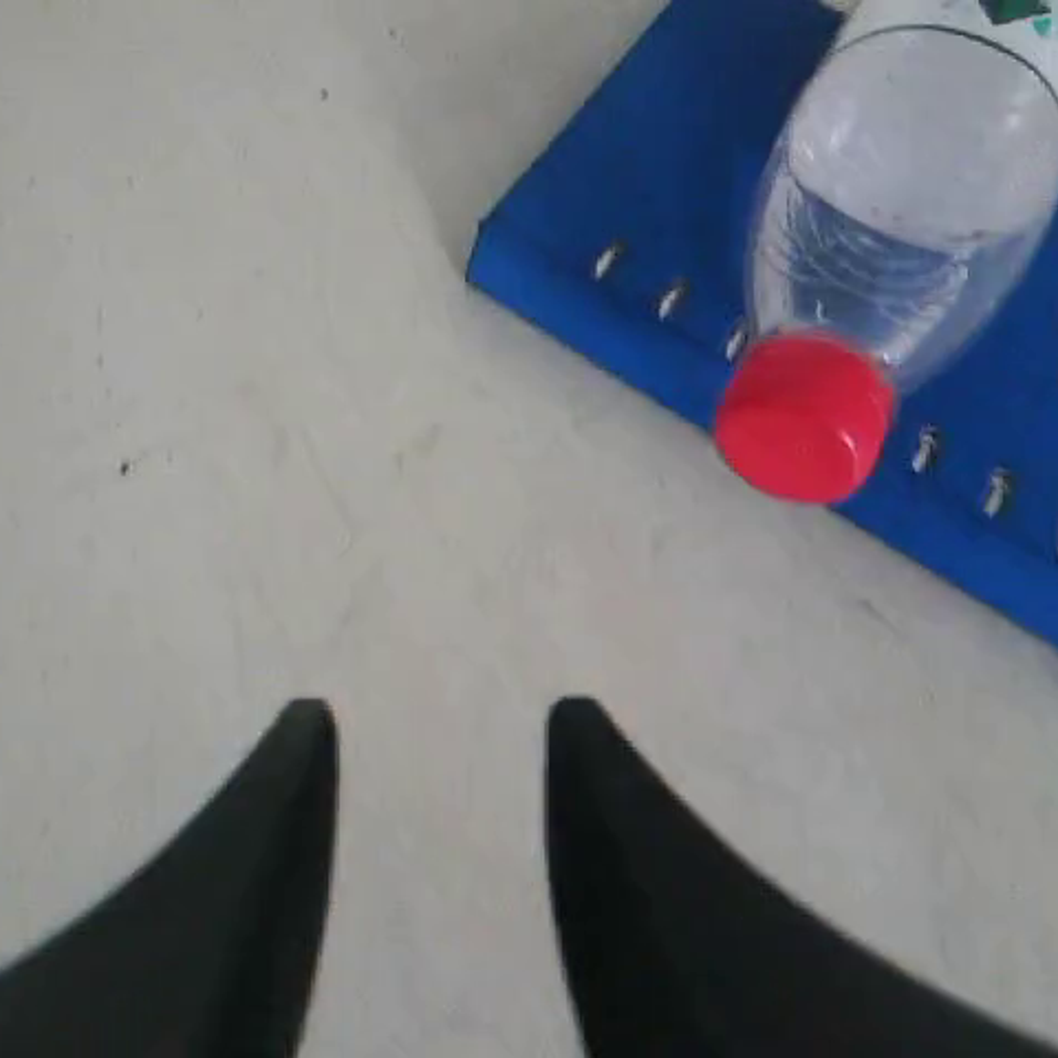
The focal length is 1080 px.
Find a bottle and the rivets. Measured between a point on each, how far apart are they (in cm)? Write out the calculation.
Bottle: at (913, 199), depth ≈ 24.9 cm
Rivets: at (924, 448), depth ≈ 26.6 cm
Difference across the image ≈ 5.7 cm
Depth difference = 26.6 − 24.9 = 1.7 cm
Distance = √(difference across the image² + depth difference²) = √(5.7² + 1.7²) = 5.9 cm
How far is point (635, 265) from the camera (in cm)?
28.0
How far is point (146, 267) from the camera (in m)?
0.28
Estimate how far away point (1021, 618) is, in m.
0.27
